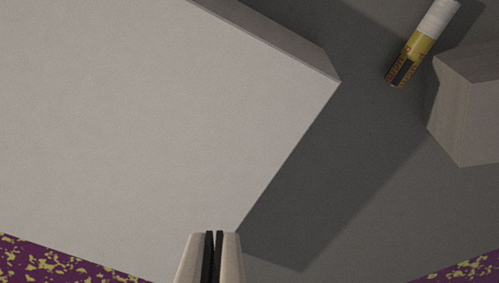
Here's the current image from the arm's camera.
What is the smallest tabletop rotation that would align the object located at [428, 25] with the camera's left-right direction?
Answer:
About 67°.
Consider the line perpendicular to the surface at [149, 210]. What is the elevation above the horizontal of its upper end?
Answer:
About 90°.
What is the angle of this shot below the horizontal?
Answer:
About 59°.
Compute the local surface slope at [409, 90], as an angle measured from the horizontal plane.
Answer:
About 0°.
